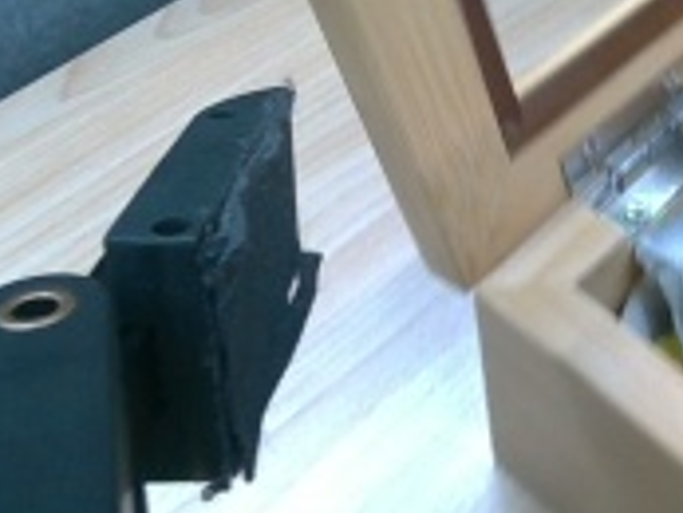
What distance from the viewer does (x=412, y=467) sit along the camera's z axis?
0.687ft

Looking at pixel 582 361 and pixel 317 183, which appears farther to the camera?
pixel 317 183

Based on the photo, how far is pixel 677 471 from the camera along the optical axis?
0.417 ft

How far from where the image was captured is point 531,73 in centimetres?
15.0

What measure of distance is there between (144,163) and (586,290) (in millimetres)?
179

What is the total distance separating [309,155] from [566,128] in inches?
5.37

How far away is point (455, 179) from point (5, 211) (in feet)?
0.632

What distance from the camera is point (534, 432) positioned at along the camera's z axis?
170mm

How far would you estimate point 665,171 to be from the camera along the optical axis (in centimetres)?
15.7

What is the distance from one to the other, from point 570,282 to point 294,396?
10.2cm

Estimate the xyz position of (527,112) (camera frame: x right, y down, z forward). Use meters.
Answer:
(0.033, -0.025, 0.146)

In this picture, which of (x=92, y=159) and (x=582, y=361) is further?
(x=92, y=159)

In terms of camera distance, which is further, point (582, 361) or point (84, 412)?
point (582, 361)

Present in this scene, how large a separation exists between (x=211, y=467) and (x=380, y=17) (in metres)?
0.066

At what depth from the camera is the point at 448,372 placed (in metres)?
0.222

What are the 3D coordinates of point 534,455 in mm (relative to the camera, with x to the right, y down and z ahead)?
(41, 41, 180)

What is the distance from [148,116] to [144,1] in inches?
48.82

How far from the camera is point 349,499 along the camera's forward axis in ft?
0.682

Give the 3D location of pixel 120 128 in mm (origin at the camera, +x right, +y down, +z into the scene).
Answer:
(-74, -44, 300)

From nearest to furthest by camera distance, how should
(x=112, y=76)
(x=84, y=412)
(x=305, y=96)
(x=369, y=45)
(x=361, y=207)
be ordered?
(x=84, y=412) < (x=369, y=45) < (x=361, y=207) < (x=305, y=96) < (x=112, y=76)

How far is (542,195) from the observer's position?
151 millimetres

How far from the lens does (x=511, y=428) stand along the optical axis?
18.1 cm

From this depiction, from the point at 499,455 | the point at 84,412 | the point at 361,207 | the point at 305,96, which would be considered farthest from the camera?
the point at 305,96
